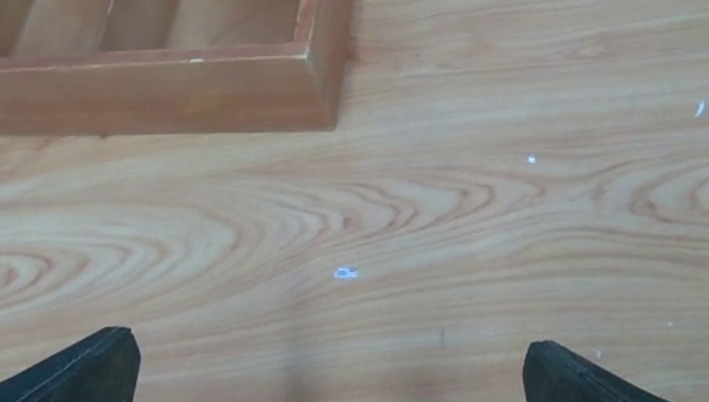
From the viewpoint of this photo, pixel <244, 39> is 31.6 cm away.
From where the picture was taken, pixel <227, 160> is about 29.0 cm away.
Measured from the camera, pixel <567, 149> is 26.3 cm away.
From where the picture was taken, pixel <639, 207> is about 24.6 cm away.
